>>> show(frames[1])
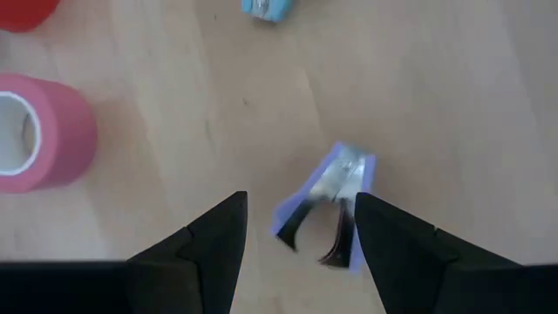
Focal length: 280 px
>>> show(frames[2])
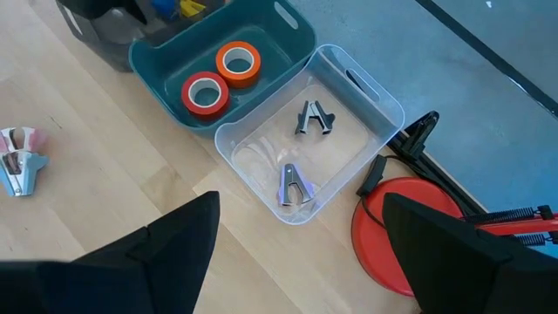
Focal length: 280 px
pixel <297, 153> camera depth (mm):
391
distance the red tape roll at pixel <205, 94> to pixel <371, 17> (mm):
1337
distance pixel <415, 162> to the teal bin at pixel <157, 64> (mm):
363
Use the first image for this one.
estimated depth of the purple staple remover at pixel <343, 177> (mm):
126
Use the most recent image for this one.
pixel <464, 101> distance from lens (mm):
1358
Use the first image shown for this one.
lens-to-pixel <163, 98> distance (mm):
152
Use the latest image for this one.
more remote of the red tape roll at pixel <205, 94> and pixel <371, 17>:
pixel <371, 17>
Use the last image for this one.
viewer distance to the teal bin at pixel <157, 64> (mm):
359
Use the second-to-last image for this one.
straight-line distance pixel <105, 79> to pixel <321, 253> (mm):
151
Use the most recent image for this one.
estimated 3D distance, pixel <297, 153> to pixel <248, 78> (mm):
122
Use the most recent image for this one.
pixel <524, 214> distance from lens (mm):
247
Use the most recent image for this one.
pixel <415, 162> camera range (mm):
382
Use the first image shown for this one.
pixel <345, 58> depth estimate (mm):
137
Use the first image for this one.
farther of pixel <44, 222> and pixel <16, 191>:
pixel <44, 222>
